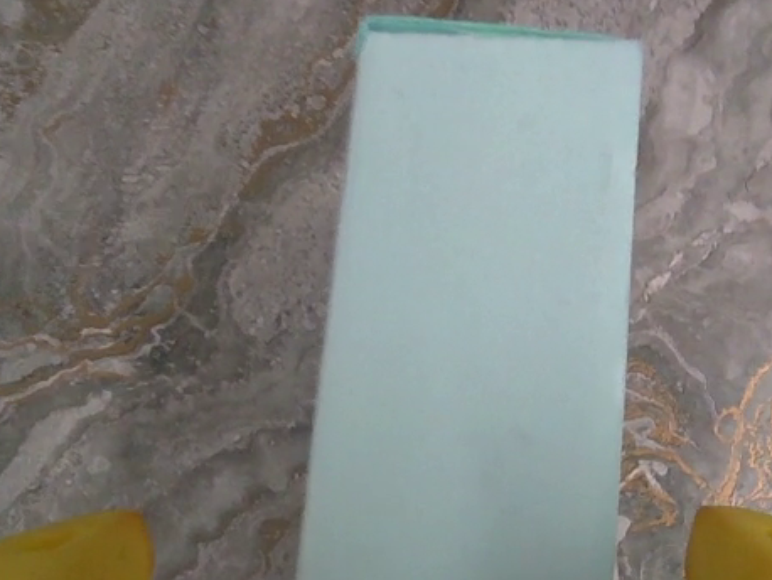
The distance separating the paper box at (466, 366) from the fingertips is 2.8 centimetres.
